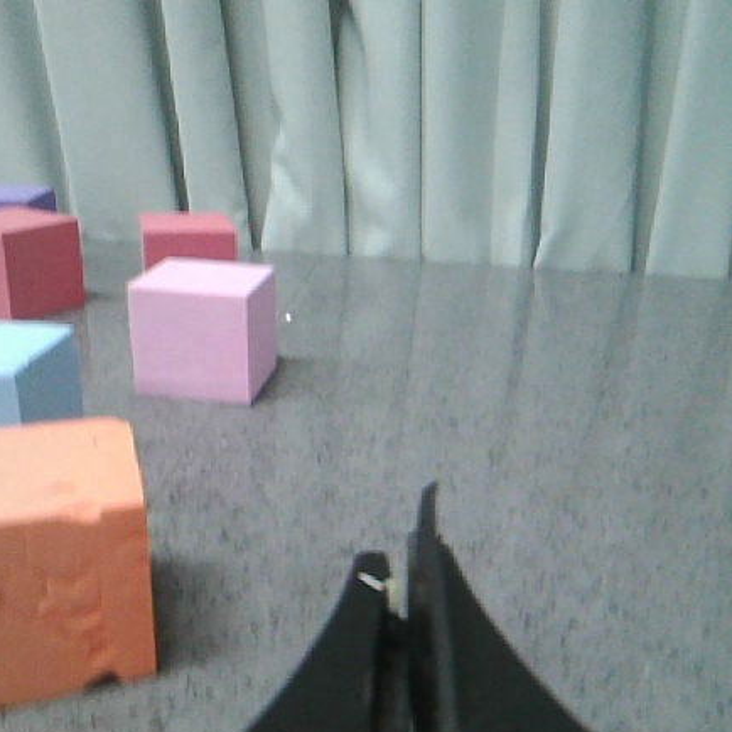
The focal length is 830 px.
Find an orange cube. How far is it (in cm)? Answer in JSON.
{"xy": [17, 527], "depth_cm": 22.2}
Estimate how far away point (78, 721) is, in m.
0.237
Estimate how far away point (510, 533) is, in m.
0.336
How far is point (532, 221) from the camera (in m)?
0.760
